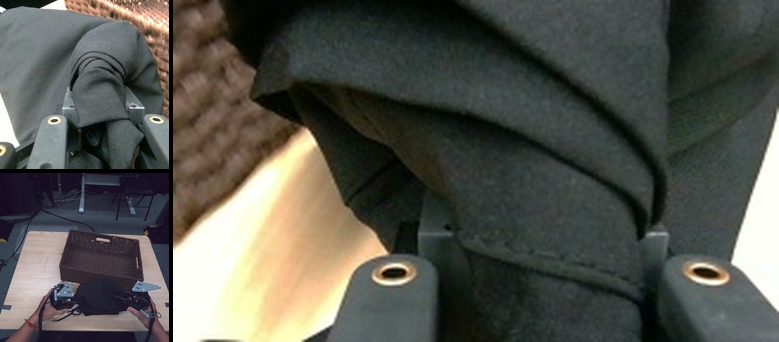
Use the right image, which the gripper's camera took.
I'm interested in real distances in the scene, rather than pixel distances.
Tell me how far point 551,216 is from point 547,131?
1.3 centimetres

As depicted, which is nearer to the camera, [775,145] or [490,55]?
[490,55]

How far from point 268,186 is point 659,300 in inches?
6.34

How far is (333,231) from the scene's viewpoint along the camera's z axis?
188 mm

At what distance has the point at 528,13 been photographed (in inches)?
3.10

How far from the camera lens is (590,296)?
80mm

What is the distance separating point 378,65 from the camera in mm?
86

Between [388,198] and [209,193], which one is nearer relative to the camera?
[388,198]

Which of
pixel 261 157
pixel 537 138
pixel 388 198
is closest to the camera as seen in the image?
pixel 537 138

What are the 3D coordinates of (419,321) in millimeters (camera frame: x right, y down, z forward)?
(-7, 20, 66)

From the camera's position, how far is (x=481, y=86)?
0.081m

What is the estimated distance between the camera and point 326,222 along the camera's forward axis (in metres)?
0.191

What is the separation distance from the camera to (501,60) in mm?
81

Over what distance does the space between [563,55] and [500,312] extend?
0.041 m

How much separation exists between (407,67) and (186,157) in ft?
0.389

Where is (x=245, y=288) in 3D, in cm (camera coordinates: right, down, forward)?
(-7.9, 4.0, 17.5)

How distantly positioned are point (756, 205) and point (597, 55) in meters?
0.152

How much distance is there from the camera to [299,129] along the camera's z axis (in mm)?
210

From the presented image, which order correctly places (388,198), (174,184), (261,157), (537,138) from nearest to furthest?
(537,138), (388,198), (174,184), (261,157)

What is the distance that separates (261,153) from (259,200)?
0.018 metres

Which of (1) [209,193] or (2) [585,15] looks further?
(1) [209,193]

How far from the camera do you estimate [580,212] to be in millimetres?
80

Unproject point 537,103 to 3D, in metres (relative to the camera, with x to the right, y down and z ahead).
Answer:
(0.009, -0.010, 0.080)
